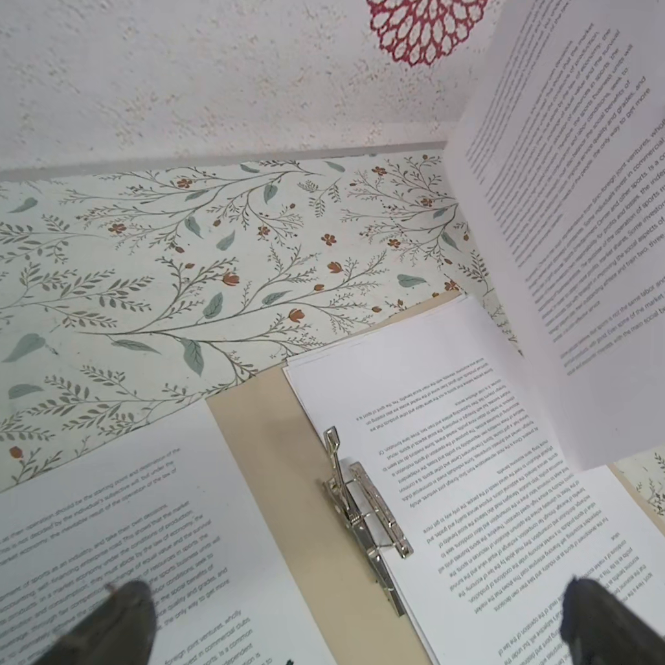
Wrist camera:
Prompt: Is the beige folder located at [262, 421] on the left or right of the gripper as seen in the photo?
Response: Pretty sure it's left.

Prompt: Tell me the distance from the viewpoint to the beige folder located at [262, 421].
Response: The camera is 347 mm from the beige folder located at [262, 421].

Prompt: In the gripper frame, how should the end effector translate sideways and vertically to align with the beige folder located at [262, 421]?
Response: In the gripper frame, pointing the fingers straight at the beige folder located at [262, 421] calls for a shift of 79 mm left and 110 mm down.

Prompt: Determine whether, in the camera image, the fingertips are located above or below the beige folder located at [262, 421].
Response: In the camera image, the fingertips are below the beige folder located at [262, 421].

